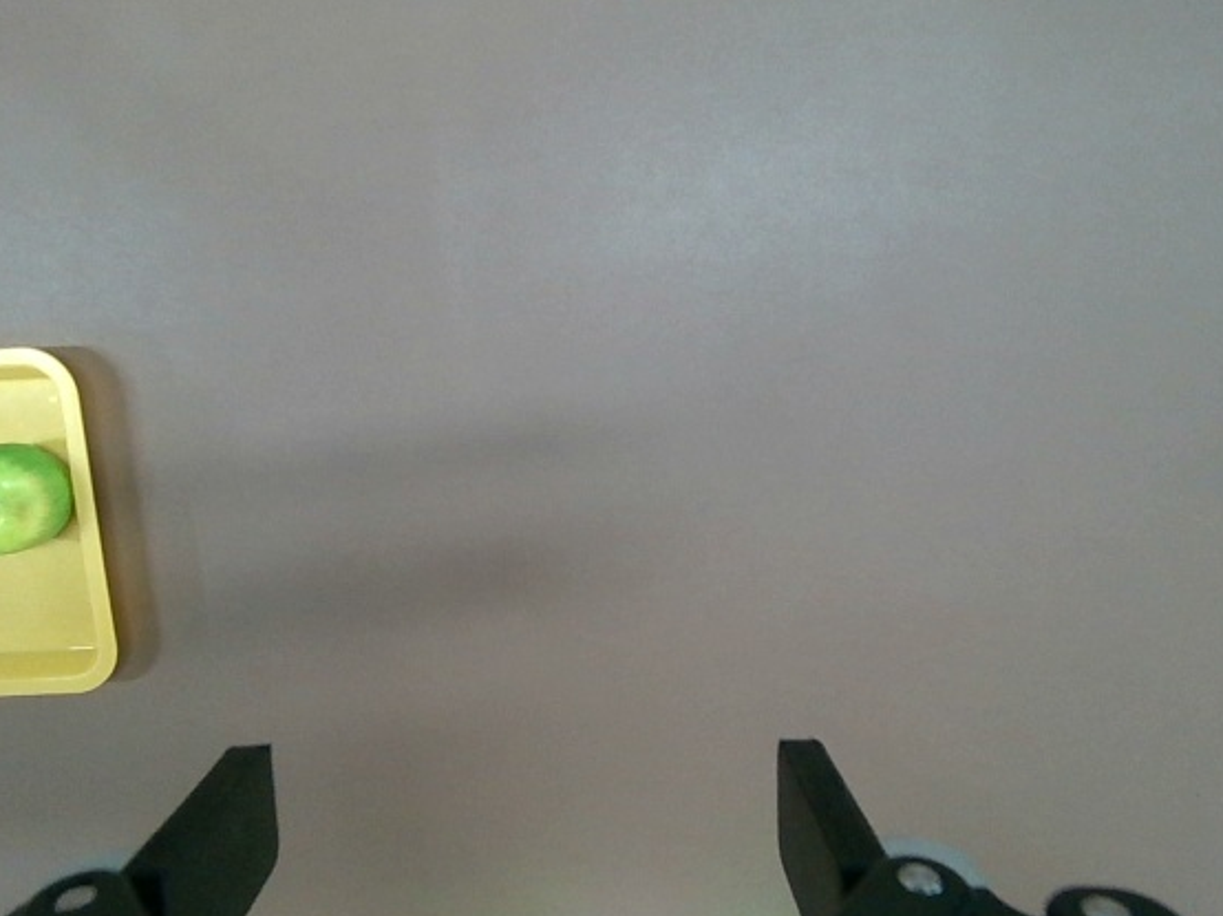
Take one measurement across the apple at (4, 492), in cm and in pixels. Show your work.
True size: about 7.6 cm
Edge pixels: (4, 444), (4, 552)
Apparent size = 552 - 444 = 108 px
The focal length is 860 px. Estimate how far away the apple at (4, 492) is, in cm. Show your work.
Depth = focal length * true size / apparent size = 860 * 7.6 / 108 = 60.5 cm
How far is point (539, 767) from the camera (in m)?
0.685
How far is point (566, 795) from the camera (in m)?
0.688
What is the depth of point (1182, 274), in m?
0.600
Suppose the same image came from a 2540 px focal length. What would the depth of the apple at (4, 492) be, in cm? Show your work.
Depth = focal length * true size / apparent size = 2540 * 7.6 / 108 = 178.7 cm
